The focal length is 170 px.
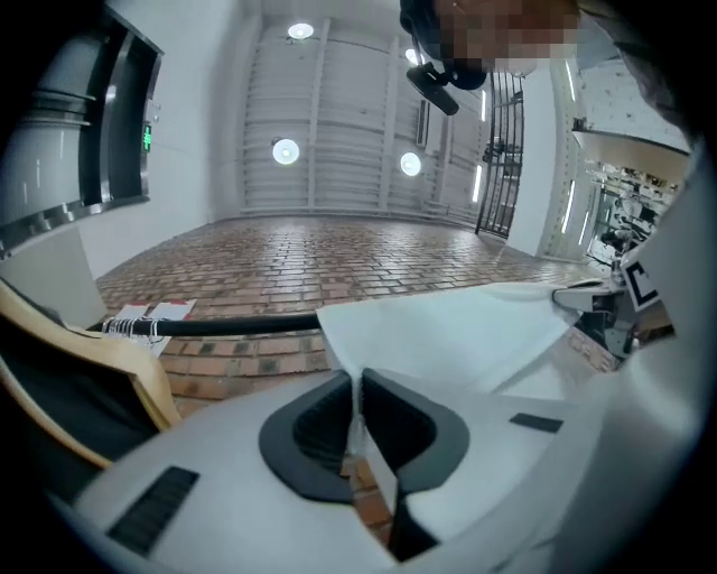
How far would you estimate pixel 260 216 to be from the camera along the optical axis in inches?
123.41

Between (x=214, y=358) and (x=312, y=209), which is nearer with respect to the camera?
(x=214, y=358)

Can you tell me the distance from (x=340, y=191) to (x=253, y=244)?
11.624 ft

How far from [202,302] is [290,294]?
36.2 centimetres

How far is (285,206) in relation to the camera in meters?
3.700

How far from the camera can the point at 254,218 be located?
2954 millimetres

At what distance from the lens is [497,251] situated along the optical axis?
1.849 metres

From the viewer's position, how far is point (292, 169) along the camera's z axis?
3514mm

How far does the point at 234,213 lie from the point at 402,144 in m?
4.744

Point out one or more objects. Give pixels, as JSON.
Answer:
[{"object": "small green lit sign", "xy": [146, 137]}]

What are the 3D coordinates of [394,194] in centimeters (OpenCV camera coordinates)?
(108.7, -252.9, 454.6)

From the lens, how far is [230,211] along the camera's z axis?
309.2 cm

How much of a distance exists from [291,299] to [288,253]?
56.2 centimetres

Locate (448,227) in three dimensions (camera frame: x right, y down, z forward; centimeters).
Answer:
(225.0, -134.1, 377.5)

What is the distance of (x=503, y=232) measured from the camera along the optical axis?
2874mm

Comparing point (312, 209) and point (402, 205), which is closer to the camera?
point (312, 209)

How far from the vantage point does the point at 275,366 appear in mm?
350

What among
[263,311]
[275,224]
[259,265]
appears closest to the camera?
[263,311]
